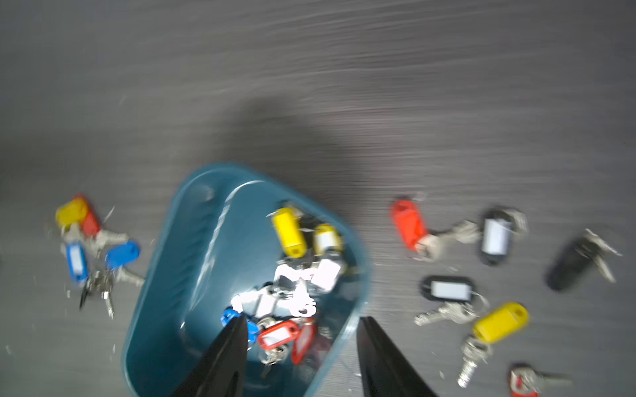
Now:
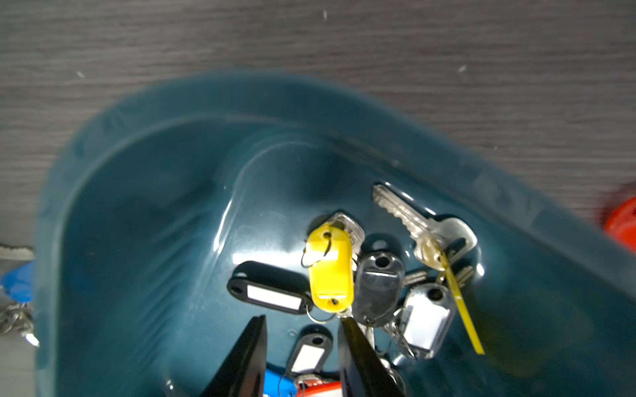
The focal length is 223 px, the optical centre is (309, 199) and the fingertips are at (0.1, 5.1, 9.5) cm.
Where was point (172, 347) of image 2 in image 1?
[191, 303]
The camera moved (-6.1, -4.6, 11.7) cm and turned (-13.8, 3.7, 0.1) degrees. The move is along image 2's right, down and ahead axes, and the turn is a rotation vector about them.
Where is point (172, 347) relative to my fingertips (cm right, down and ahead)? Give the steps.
Match in image 1: (191, 303)
Lens distortion: small
Without the rotation = (191, 303) rotated by (13.8, -3.7, -0.1) degrees = (182, 246)
Parallax in y = 246 - 347 = -101 px
Pixels from centre = 246 - 199 = 47 px
Depth = (focal length · move down - pixels from centre · move ahead) / parallax = (223 · (-4.6) - 47 · 11.7) / (-101) = (-1025.8 - 549.9) / (-101) = -1575.7 / (-101) = 15.6 cm
Right of the camera ≈ -9.6 cm
Down from the camera ≈ 9.7 cm
Offset = (right, down, depth) - fingertips = (-9.6, 9.7, 15.6) - (0.1, 5.1, 9.5) = (-9.7, 4.6, 6.1) cm
Between the fingers? no
